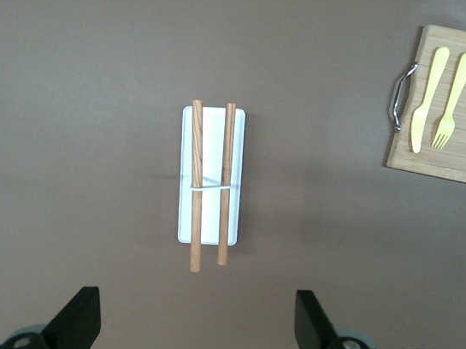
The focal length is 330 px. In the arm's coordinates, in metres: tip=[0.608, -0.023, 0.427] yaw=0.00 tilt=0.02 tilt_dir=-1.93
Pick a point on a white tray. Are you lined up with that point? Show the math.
White tray: pixel (213, 115)
Spot straight below the gripper: (215, 193)
Error right in the picture ≈ -0.001 m
Error up in the picture ≈ 0.135 m
Picture right, in the arm's axes = (cos(yaw), sin(yaw)) = (cos(0.00), sin(0.00)) = (1.000, 0.000)
Picture up, in the arm's axes = (-sin(yaw), cos(yaw)) = (0.000, 1.000)
Move = error right × picture right + error up × picture up = -0.001 × (1.000, 0.000) + 0.135 × (0.000, 1.000) = (-0.001, 0.135) m
Goal = tip + move = (0.608, -0.023) + (-0.001, 0.135) = (0.607, 0.112) m
Distance to move = √((-0.001)² + 0.135²) = 0.135 m
Lined up (within 0.02 m)? 0.135 ≥ 0.02, so no
